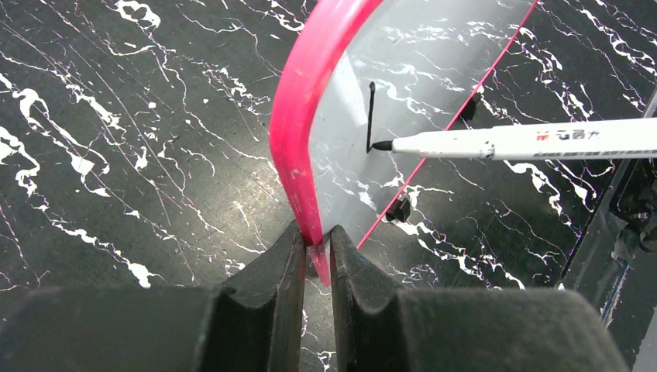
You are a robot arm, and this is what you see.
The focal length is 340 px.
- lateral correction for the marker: Right
